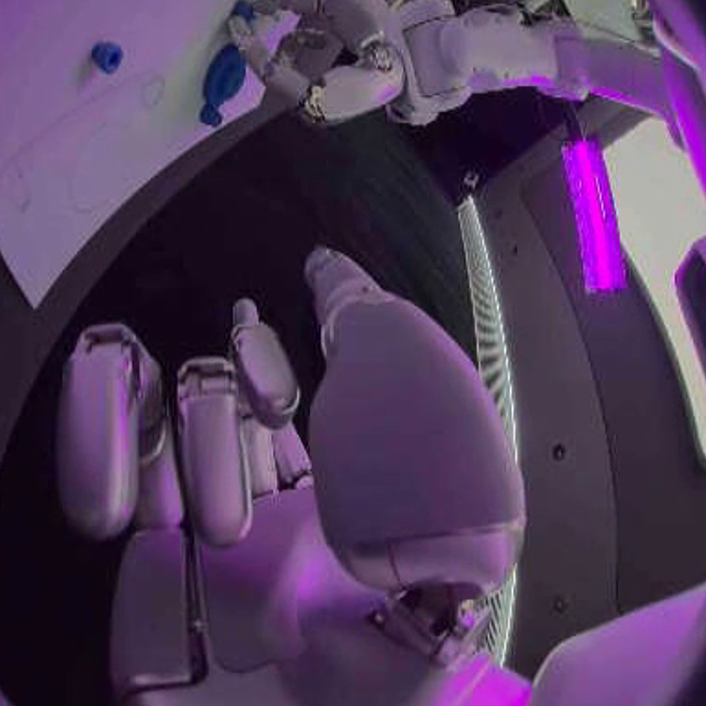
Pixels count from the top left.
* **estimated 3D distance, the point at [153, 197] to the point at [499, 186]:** 3.0 m
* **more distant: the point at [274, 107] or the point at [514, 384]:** the point at [514, 384]
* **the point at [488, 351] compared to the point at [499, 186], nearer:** the point at [488, 351]
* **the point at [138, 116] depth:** 0.1 m
